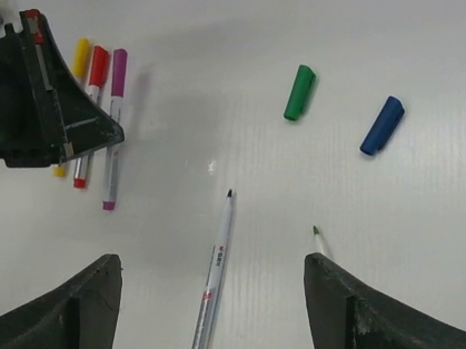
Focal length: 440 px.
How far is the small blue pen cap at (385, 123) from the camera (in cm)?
29.6
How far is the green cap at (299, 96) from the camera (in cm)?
33.0
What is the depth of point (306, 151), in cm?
32.4
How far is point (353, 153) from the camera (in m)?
0.310
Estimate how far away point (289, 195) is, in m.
0.322
